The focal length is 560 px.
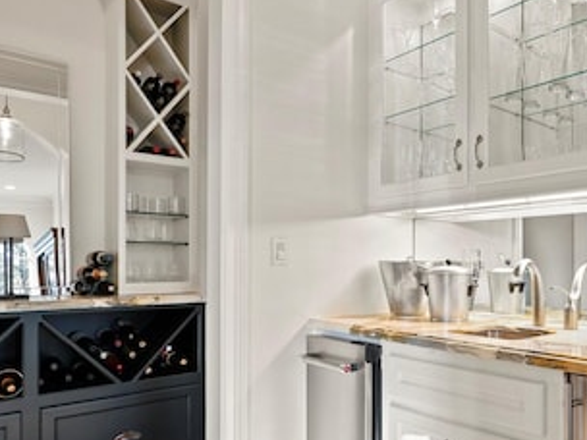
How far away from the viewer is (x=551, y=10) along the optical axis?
6.10 feet

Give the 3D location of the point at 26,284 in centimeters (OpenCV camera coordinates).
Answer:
(-134, 35, 322)

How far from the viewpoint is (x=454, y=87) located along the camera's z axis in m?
2.16

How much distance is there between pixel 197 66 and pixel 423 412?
2438 millimetres

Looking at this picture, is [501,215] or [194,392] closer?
[501,215]

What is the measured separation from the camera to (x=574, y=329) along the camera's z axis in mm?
1844

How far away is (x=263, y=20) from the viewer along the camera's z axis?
2.35 meters

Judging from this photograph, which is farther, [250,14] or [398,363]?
[250,14]

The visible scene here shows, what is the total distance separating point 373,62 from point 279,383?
4.78 feet

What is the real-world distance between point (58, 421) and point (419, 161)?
1.99m

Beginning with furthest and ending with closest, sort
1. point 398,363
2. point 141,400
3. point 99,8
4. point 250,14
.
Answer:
point 99,8
point 141,400
point 250,14
point 398,363

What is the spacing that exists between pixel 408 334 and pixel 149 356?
1.73 metres

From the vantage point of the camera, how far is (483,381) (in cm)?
150

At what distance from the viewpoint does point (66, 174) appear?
336 centimetres

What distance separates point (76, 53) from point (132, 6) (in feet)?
1.39

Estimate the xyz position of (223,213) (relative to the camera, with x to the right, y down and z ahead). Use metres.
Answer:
(-0.24, -0.02, 2.18)

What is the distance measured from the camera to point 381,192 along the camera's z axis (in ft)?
8.04

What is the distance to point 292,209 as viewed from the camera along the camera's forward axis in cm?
235

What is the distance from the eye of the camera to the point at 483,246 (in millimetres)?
2699

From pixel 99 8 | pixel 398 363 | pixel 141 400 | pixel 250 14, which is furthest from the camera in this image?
pixel 99 8

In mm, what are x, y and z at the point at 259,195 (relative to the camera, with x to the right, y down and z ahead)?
(-112, -88, 2269)

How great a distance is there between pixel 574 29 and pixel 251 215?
1321 millimetres

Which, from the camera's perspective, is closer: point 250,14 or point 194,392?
point 250,14
